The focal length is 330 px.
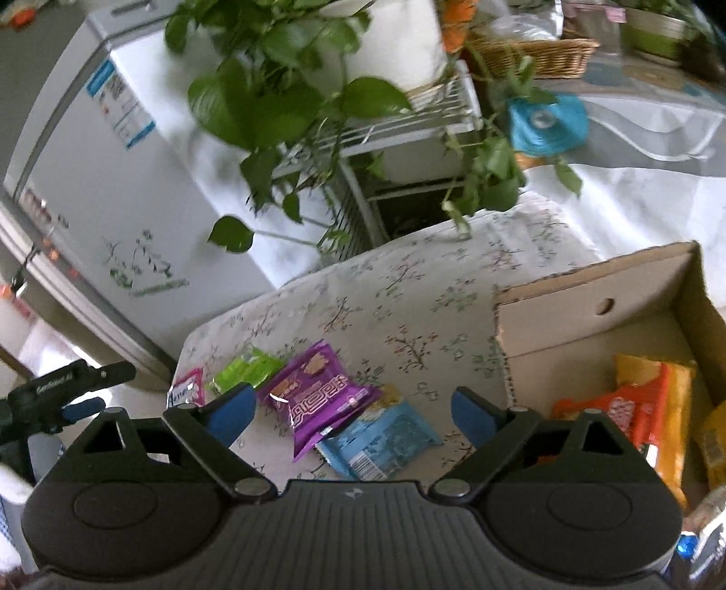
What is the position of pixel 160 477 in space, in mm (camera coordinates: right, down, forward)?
(-38, 33, 53)

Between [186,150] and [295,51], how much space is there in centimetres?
17.0

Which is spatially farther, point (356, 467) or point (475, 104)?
point (475, 104)

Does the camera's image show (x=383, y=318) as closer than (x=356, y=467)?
No

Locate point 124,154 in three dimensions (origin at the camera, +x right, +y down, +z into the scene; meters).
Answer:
(-0.272, -0.186, 0.303)

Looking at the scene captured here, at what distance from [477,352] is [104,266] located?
0.643m

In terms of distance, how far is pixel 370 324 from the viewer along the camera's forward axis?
35.9cm

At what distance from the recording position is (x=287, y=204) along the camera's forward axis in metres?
0.482

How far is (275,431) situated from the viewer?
1.018 feet

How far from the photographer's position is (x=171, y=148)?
11.62 inches

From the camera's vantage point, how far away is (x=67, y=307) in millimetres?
576

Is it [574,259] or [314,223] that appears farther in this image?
[314,223]

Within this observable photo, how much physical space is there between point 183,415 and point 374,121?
34.4 cm

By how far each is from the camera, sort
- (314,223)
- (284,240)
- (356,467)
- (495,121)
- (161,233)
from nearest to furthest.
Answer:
(356,467) < (495,121) < (161,233) < (284,240) < (314,223)

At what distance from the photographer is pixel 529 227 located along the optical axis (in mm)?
362

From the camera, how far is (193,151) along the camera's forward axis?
1.054ft

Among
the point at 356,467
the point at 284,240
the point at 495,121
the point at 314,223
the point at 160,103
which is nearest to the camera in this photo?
the point at 356,467

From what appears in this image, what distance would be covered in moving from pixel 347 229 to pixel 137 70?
49.9 cm

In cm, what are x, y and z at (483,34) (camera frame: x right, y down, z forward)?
(17.0, -35.9, 30.4)

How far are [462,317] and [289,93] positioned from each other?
26.4cm

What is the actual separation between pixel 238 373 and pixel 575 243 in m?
0.415

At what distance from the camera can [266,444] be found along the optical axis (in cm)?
30.4

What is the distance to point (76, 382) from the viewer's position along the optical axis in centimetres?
18.1
